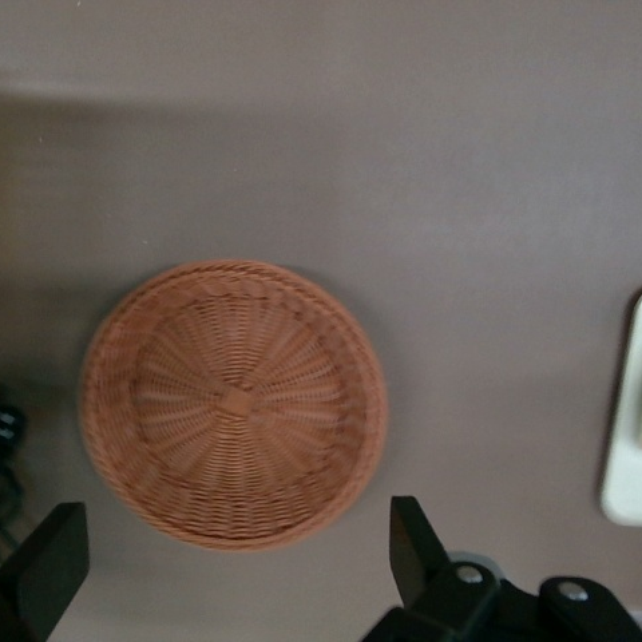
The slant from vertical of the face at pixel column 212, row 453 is 90 degrees.
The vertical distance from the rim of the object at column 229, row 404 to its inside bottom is 4.3cm.
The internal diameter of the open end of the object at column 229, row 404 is 27.6cm.
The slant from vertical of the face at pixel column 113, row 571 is 90 degrees.
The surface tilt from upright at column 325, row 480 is 41 degrees.
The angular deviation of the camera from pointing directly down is 10 degrees.
